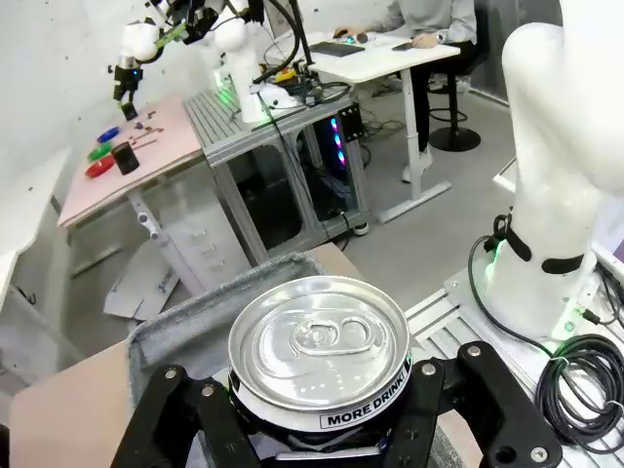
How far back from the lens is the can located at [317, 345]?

0.3 feet

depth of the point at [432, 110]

8.6 feet

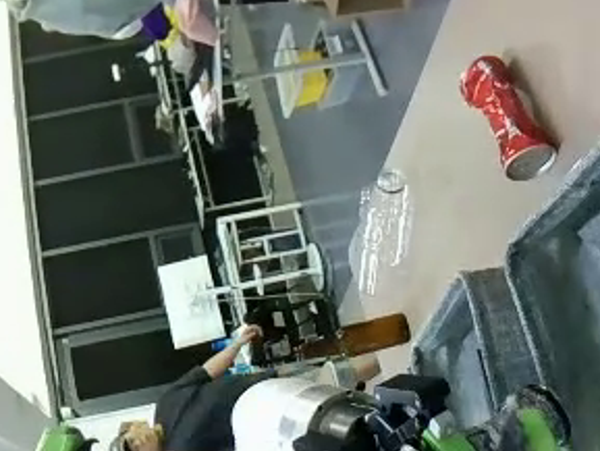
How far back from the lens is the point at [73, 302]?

18.7 feet

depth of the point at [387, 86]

11.0 feet

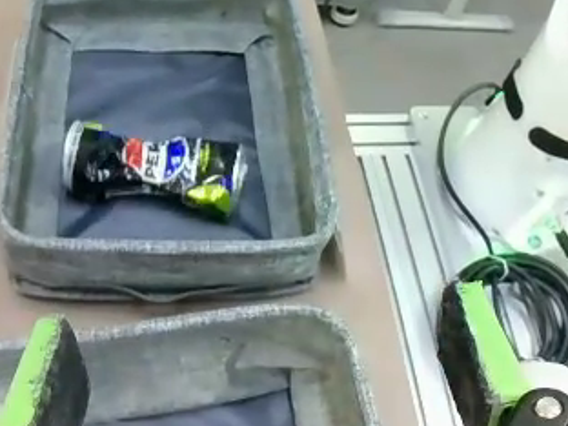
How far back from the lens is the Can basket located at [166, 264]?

1.3 feet

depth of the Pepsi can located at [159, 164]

1.5 feet

